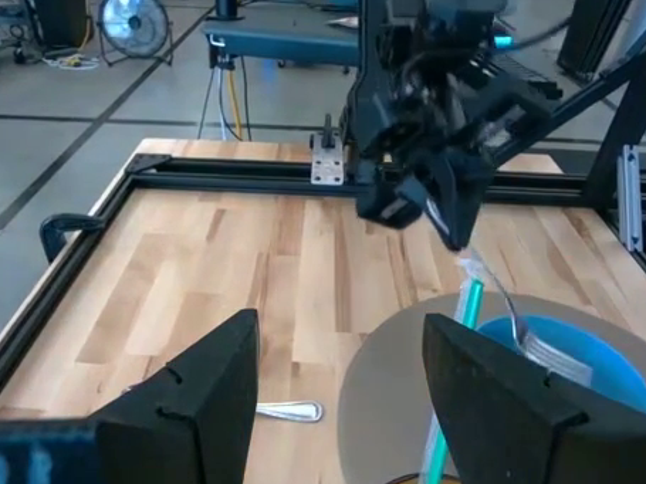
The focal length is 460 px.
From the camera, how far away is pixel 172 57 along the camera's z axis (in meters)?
3.90

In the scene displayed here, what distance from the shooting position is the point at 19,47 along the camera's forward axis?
3.71m

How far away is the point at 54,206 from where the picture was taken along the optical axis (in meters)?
2.19

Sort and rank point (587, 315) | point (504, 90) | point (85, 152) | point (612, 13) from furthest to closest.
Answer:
point (612, 13), point (85, 152), point (587, 315), point (504, 90)

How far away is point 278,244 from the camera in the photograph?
0.62 meters

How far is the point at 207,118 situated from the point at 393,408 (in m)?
2.92

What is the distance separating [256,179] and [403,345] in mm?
375

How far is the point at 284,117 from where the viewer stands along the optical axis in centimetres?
304.5

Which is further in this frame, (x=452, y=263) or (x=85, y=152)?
(x=85, y=152)

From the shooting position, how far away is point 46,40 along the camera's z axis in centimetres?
379.7

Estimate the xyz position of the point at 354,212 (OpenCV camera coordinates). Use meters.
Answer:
(0.046, -0.045, 0.695)

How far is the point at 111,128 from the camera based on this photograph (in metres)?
2.88

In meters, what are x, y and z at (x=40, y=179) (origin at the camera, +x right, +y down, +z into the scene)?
(-1.499, -0.332, 2.370)

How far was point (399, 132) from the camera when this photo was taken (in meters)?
0.40

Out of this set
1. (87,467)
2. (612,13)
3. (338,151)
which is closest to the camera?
(87,467)

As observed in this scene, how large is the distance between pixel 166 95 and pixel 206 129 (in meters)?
0.70

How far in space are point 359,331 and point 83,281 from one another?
0.34 metres

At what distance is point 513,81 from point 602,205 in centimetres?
47.5

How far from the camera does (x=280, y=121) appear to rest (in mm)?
2982

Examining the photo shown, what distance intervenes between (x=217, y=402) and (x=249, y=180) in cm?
67.9

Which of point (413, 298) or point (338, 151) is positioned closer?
point (413, 298)

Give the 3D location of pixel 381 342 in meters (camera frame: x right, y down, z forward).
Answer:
(0.062, 0.108, 0.494)

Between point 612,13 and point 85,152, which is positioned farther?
point 612,13
